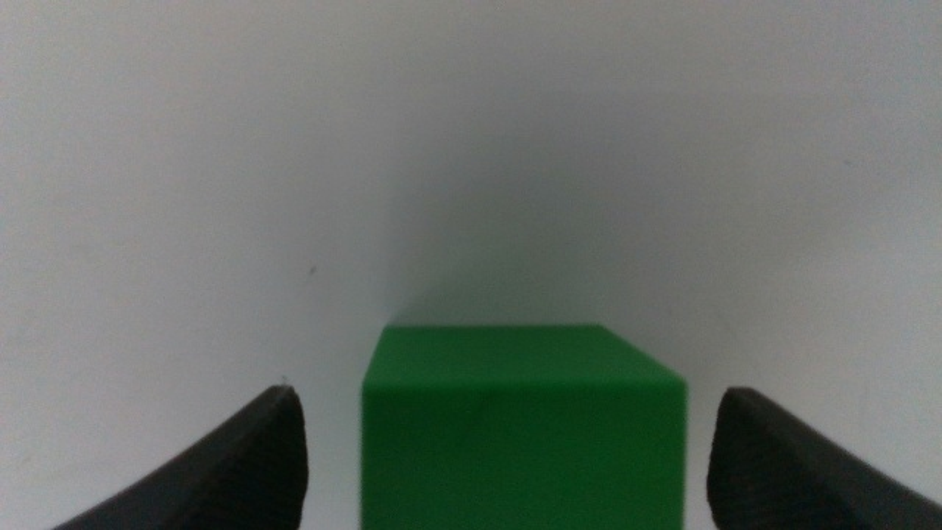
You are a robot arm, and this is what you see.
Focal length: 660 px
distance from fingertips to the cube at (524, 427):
0.6 centimetres
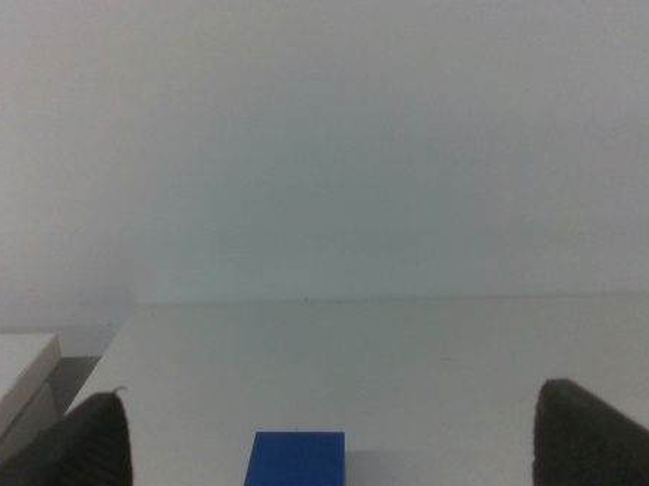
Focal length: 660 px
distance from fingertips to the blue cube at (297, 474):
24.4 centimetres
